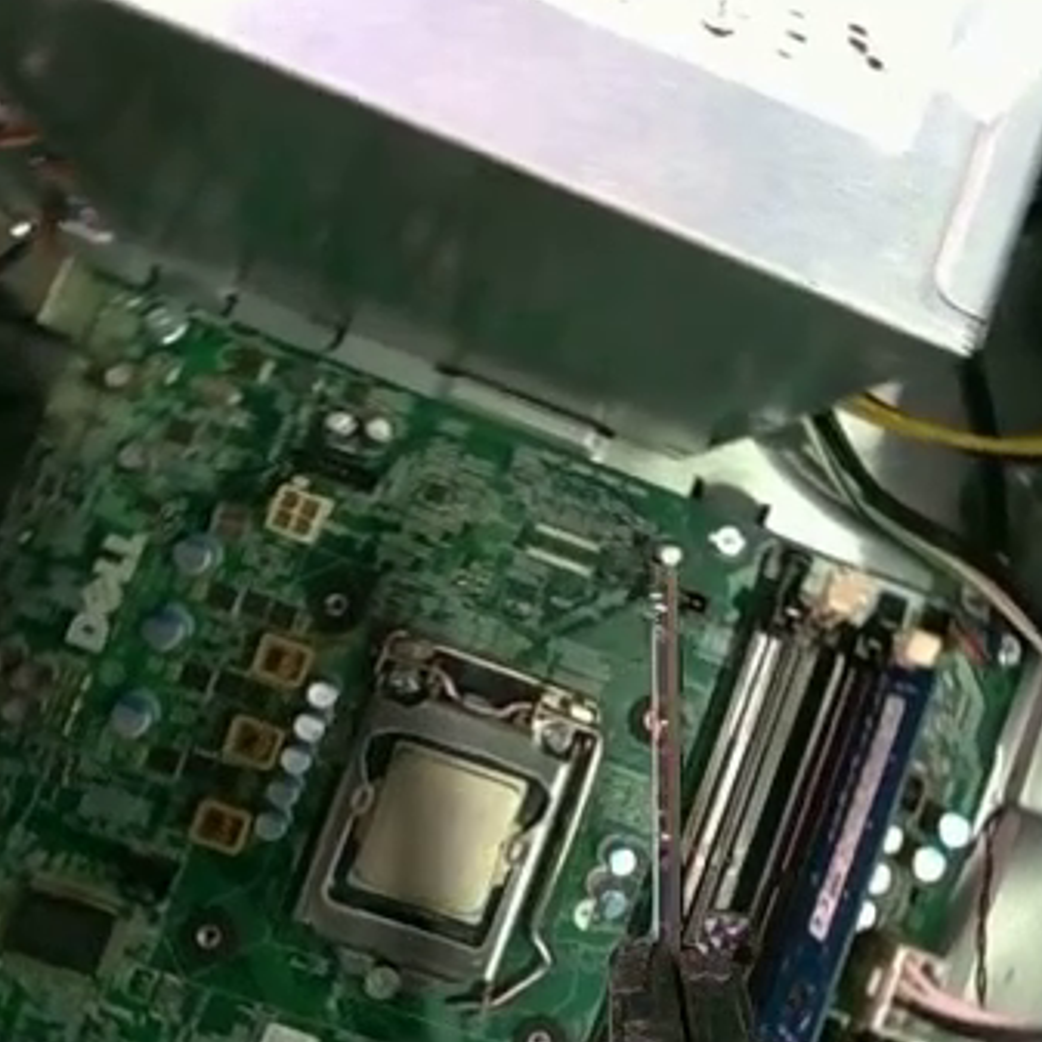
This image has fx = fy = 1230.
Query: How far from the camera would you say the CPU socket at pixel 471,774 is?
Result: Close to 10.4 inches.
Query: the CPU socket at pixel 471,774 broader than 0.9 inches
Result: Yes.
